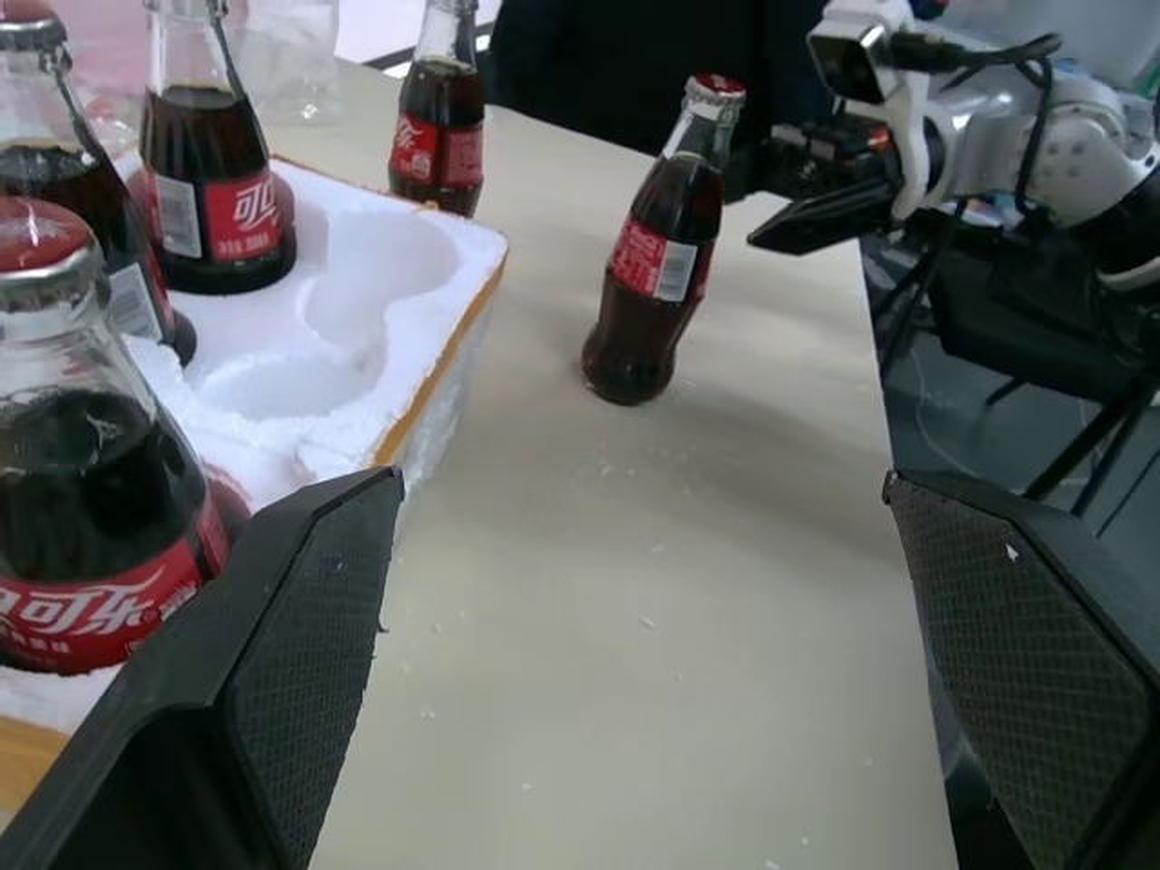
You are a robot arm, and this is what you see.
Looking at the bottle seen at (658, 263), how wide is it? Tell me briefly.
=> The bottle seen at (658, 263) measures 4.6 centimetres across.
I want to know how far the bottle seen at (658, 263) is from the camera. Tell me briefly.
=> Measured from the camera, the bottle seen at (658, 263) is 36.2 centimetres away.
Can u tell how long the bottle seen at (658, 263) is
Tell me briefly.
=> From one end to the other, the bottle seen at (658, 263) is roughly 17.3 centimetres.
